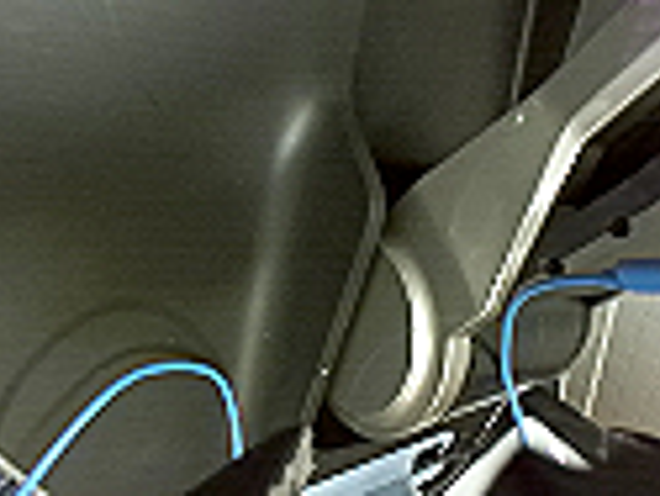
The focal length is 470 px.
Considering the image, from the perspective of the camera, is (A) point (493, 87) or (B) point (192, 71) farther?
(A) point (493, 87)

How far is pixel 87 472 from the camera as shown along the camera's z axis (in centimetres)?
23.8

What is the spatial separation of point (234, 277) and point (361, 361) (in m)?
0.082

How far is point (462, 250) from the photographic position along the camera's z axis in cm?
21.8

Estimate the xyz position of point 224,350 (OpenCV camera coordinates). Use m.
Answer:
(-0.057, 0.056, 0.260)

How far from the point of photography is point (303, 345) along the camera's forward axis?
260 millimetres

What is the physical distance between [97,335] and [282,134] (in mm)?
127

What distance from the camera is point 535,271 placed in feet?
0.673

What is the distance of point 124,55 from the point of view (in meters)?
0.192

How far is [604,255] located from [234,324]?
0.185 meters

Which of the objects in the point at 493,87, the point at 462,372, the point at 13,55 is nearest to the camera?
the point at 13,55

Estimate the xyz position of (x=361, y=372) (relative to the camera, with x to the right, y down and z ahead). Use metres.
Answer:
(0.018, 0.068, 0.256)

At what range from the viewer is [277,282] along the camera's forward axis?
25.6 cm

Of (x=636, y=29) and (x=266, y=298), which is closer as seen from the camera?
(x=636, y=29)

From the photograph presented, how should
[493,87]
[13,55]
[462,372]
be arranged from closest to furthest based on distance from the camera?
[13,55]
[462,372]
[493,87]

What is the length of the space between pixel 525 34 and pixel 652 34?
0.590 ft

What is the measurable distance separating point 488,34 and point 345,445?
29.7 centimetres

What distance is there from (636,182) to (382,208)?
0.109 metres

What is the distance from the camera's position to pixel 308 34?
0.229m

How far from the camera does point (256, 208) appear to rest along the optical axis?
244 mm

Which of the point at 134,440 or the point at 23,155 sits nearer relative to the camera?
the point at 23,155

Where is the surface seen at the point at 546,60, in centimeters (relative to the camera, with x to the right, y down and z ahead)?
(16.4, -14.2, 35.1)

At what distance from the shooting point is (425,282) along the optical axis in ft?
0.750
